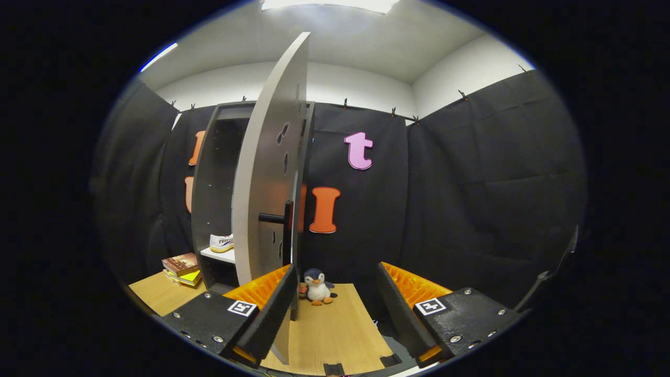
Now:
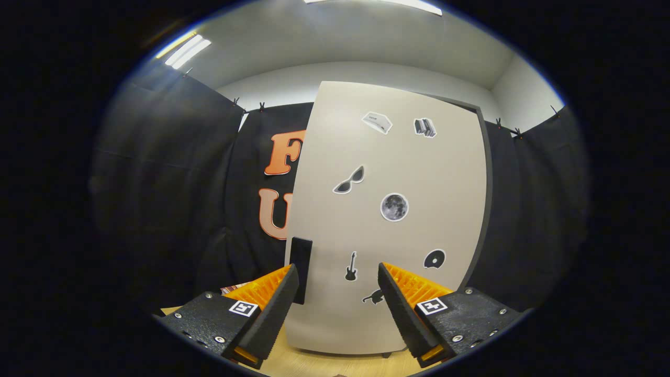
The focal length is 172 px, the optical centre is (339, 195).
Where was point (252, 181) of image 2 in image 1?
[180, 172]
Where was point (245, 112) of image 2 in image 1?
[178, 112]
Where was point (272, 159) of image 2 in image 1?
[194, 152]
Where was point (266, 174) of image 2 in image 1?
[190, 164]
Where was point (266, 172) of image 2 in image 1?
[189, 162]
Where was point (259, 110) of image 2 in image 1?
[189, 111]
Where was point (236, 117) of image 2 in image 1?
[172, 118]
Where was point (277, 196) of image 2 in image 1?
[196, 183]
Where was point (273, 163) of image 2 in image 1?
[195, 155]
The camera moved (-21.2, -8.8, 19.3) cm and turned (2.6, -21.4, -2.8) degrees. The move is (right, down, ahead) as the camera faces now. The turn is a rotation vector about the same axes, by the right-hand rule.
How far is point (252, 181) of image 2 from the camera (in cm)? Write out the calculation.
Match in image 1: (180, 172)
Lens distortion: too large to triangulate
Estimated depth ≈ 97.5 cm
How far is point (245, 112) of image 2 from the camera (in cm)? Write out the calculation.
Match in image 1: (178, 112)
Lens distortion: too large to triangulate
Estimated depth ≈ 108.3 cm
